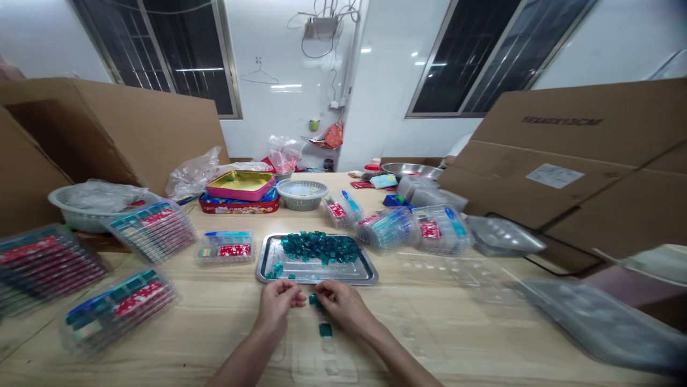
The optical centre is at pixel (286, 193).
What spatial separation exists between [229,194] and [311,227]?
376 millimetres

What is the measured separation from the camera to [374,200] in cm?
85.1

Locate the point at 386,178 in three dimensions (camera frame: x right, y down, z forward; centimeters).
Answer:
(56.7, -11.4, 95.0)

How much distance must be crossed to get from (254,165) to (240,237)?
18.79 inches

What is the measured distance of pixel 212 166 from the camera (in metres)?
0.77

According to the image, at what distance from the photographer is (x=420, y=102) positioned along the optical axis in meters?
1.93

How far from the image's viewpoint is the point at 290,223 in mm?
676

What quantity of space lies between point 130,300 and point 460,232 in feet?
2.62

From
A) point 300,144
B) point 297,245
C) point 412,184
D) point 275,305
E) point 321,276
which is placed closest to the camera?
point 275,305

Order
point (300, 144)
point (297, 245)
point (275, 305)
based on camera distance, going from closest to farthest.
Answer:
point (275, 305)
point (297, 245)
point (300, 144)

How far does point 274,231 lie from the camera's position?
62.3 cm

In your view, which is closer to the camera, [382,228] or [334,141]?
[382,228]

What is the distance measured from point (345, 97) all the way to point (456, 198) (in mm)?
1509

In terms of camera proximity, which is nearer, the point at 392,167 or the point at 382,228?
the point at 382,228

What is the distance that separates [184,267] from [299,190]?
0.56m

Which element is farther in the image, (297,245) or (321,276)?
(297,245)

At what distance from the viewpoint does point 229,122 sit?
6.417 feet

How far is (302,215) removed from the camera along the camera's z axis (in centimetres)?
71.6

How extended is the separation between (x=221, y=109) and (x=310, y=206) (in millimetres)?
1992

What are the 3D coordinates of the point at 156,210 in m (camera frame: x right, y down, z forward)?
(-0.361, 0.062, 0.465)

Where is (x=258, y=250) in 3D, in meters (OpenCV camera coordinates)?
(-0.086, 0.237, 0.527)

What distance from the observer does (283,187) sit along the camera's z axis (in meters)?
0.79

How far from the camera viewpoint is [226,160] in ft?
4.04
